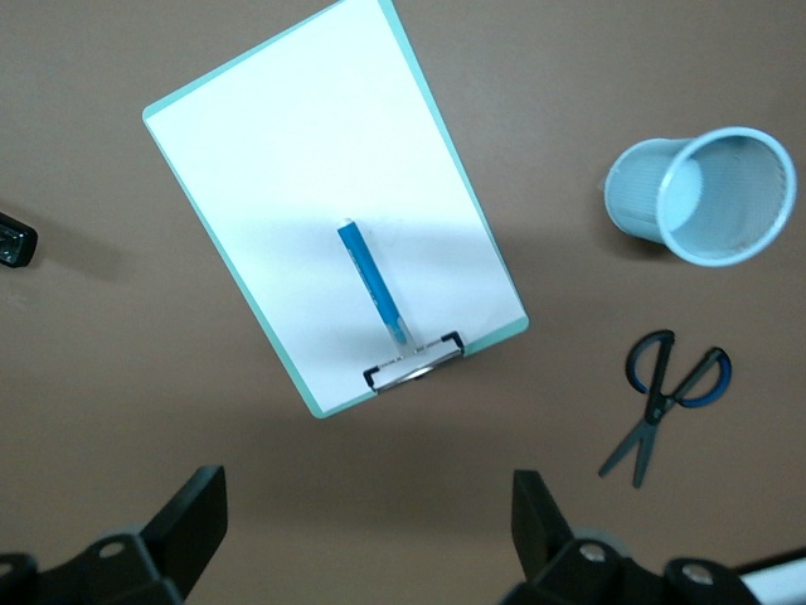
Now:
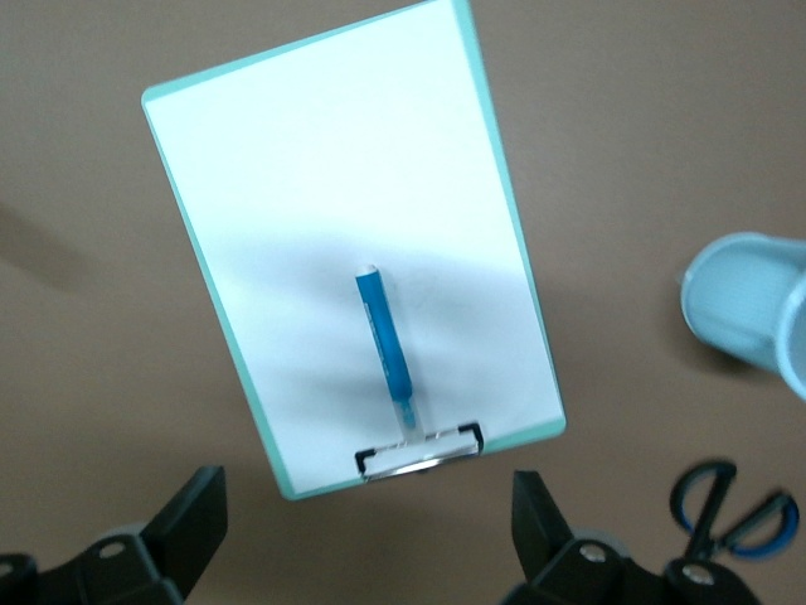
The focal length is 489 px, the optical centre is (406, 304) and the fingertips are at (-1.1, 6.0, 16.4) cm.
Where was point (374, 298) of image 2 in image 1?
[354, 244]
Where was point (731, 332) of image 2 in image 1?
[641, 220]
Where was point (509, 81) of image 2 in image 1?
[432, 48]
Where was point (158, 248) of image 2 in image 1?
[178, 235]
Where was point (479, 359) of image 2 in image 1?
[448, 280]
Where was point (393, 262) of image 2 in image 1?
[365, 214]
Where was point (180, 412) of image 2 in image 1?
[222, 368]
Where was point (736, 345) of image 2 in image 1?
[647, 231]
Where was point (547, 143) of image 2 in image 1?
[472, 94]
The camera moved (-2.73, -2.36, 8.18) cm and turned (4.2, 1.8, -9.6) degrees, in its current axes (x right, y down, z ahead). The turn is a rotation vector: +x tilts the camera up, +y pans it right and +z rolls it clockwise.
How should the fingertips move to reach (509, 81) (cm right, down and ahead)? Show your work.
Match in image 1: (432, 48)
Lens distortion: small
Without the rotation = (432, 48) rotated by (-4.2, -1.8, 9.6) degrees = (454, 99)
Shift in x = 454 - 509 = -55 px
Pixels from centre = 454 - 406 = 48 px
Depth = (focal length * move right - pixels from centre * move ahead) / shift = (489 * (-2.73) - 48 * 8.18) / (-55) = (-1334.97 - 392.64) / (-55) = -1727.61 / (-55) = 31.4 cm
Right of the camera ~ 6.7 cm
Down from the camera ~ -14.4 cm
Offset = (right, down, depth) - fingertips = (6.7, -14.4, 31.4) - (-1.1, 6.0, 16.4) = (7.8, -20.4, 15.0) cm
Would closing now pinch that exact spot? no
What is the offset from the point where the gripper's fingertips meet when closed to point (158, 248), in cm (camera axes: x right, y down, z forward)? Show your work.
Match in image 1: (178, 235)
Lens distortion: small
Without the rotation = (178, 235) rotated by (-4.2, -1.8, 9.6) degrees = (173, 232)
Shift in y = 232 - 248 = -16 px
Pixels from centre = 232 - 304 = -72 px
Depth = (focal length * move down - pixels from centre * move ahead) / shift = (489 * (-2.36) - (-72) * 8.18) / (-16) = (-1154.04 - (-588.96)) / (-16) = -565.08 / (-16) = 35.3 cm
Right of the camera ~ -18.1 cm
Down from the camera ~ -4.0 cm
Offset = (right, down, depth) - fingertips = (-18.1, -4.0, 35.3) - (-1.1, 6.0, 16.4) = (-17.0, -10.0, 18.9) cm
Would closing now pinch that exact spot? no
